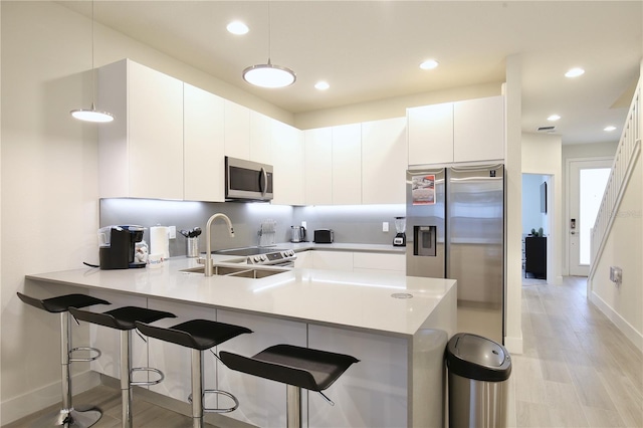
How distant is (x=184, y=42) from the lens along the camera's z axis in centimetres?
317

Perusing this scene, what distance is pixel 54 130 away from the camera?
2557 millimetres

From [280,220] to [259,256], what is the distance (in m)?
1.45

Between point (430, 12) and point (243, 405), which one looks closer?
point (243, 405)

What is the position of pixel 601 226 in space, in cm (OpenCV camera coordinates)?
(399, 18, 519)

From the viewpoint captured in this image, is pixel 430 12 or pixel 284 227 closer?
pixel 430 12

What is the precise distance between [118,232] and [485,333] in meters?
3.22

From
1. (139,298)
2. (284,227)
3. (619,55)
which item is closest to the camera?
(139,298)

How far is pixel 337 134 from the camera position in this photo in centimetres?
460

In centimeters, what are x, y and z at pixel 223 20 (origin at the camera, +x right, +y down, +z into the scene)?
(-76, -150, 282)

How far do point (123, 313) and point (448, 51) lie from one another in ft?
10.9

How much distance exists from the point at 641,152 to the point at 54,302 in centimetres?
502

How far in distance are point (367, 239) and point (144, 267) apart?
2.87 meters

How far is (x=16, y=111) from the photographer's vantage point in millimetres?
2352

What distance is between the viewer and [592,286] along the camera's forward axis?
18.0 ft

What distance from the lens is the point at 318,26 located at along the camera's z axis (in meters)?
2.91

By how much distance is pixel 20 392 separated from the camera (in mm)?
2393

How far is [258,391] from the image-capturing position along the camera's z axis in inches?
76.8

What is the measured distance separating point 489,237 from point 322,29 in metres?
2.33

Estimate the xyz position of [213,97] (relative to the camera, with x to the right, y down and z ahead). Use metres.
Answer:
(-1.00, -1.07, 3.36)

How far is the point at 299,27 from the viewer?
293 centimetres

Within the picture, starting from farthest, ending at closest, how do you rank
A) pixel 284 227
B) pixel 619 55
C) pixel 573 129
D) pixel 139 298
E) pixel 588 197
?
pixel 588 197, pixel 573 129, pixel 284 227, pixel 619 55, pixel 139 298

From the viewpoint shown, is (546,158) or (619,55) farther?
(546,158)
